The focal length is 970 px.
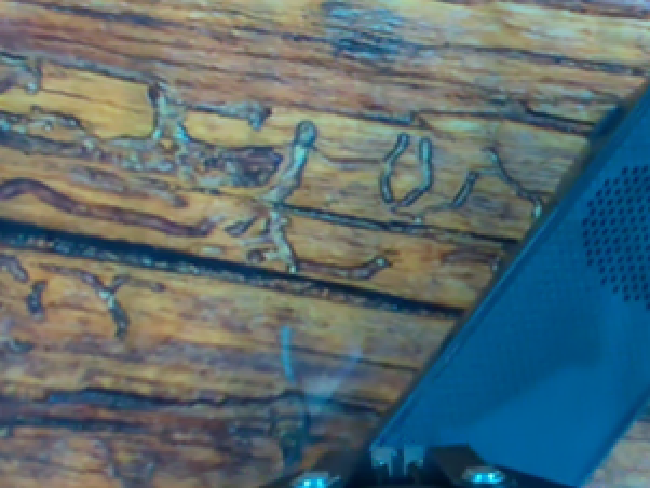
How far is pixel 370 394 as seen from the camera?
1.143 ft

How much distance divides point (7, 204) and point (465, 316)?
6.30 inches

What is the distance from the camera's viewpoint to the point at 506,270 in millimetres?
290

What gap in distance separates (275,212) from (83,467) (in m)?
0.112

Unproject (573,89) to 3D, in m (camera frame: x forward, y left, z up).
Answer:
(0.331, -0.086, 0.053)

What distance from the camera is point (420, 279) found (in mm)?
342

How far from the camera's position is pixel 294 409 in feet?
1.147

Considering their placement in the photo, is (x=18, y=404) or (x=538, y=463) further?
(x=18, y=404)

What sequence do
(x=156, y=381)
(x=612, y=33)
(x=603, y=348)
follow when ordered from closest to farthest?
(x=603, y=348)
(x=612, y=33)
(x=156, y=381)

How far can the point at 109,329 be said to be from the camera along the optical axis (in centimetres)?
34.6

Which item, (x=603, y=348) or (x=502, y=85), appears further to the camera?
(x=502, y=85)

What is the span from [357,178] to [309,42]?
0.049m

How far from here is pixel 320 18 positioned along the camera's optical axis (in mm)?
329

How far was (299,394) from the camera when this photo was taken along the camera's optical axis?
349 mm

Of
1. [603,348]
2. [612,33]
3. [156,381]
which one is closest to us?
[603,348]

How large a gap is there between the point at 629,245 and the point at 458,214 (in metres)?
0.071

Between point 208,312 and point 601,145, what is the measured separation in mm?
147

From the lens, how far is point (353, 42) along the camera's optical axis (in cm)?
33.0

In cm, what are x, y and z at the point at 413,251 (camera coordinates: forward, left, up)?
(34.0, -3.1, -0.3)

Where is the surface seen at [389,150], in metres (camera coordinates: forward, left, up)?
(0.335, -0.022, 0.032)

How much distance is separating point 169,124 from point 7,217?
0.207 ft

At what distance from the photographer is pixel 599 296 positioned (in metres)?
0.285

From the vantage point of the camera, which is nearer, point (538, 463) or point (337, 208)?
point (538, 463)
